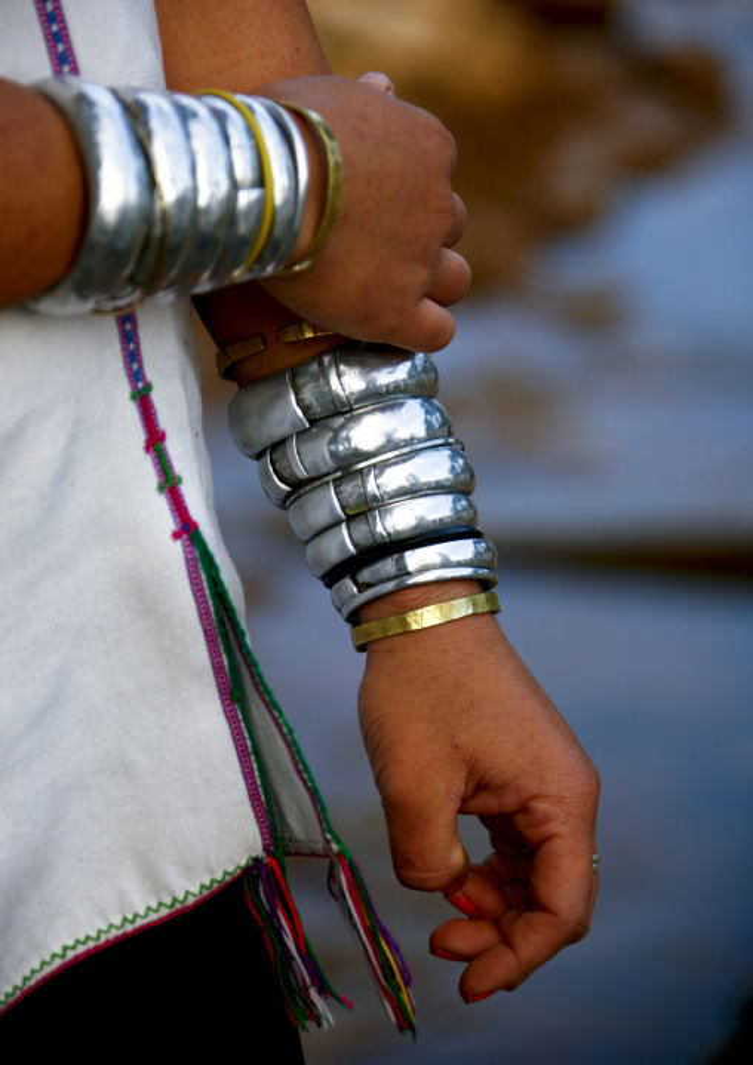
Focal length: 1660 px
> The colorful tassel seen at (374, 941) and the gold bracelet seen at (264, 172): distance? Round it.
32 cm
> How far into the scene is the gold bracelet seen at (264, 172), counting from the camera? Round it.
60 cm
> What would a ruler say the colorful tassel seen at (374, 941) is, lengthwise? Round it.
8 cm
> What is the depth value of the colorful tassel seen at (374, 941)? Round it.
70 cm
